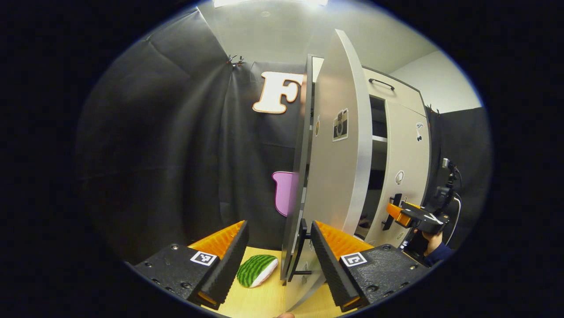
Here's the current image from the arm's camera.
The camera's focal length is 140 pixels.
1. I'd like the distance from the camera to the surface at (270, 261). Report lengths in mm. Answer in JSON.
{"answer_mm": 508}
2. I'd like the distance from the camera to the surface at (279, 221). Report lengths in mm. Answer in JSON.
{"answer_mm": 755}
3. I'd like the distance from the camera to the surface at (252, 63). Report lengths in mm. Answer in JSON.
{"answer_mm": 678}
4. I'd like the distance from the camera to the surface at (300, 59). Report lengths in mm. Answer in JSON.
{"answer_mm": 674}
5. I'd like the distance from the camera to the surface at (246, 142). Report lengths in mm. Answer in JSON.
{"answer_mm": 714}
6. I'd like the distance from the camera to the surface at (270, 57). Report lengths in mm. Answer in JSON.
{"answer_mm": 677}
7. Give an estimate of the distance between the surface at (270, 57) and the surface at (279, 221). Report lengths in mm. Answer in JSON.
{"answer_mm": 1178}
